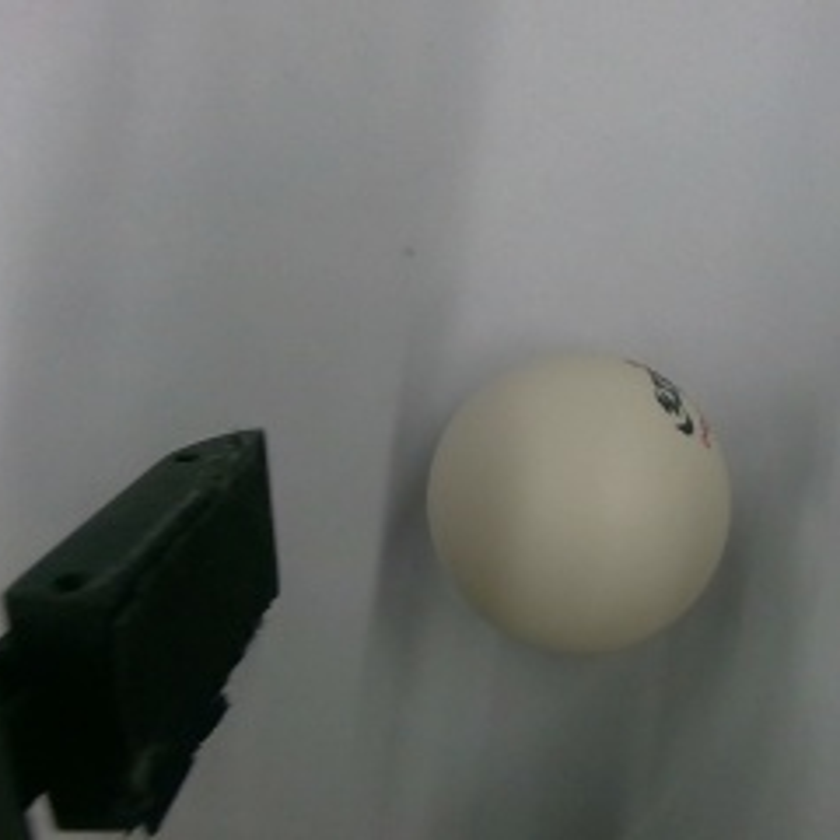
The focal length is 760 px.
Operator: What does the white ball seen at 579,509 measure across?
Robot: 1.5 inches
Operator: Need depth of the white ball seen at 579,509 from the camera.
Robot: 3.5 inches
